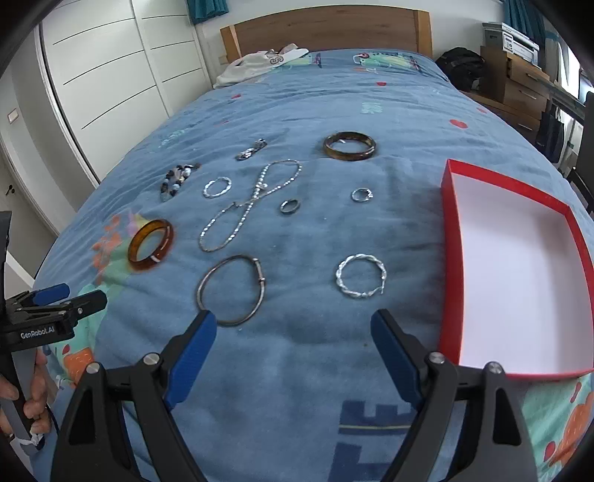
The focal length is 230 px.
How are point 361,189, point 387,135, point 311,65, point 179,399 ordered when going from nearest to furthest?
point 179,399 < point 361,189 < point 387,135 < point 311,65

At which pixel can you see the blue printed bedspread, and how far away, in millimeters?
(297, 371), 138 millimeters

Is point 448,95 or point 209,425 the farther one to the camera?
point 448,95

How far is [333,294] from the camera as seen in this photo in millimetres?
166

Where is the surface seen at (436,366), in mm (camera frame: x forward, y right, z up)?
(62, 52, -42)

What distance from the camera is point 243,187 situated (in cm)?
27.5

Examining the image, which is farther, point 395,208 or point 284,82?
point 284,82

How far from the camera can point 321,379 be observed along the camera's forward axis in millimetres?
131

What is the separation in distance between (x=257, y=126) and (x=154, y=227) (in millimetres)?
280

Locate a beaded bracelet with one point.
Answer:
[177,180]

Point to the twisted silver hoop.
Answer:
(361, 276)

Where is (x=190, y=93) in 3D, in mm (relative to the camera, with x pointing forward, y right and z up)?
(1327, -797, 1209)

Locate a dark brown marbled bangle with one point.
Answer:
(349, 147)

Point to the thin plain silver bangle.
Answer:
[231,289]

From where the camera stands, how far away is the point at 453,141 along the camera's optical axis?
11.02 inches

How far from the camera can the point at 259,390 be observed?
133 millimetres

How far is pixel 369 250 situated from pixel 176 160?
0.401 m

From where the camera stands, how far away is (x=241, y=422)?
120 millimetres

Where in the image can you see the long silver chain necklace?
(248, 204)

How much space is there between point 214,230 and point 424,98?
2.118 ft

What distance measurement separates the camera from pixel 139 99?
904mm

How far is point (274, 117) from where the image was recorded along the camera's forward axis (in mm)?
429

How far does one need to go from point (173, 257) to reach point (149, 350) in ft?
0.350
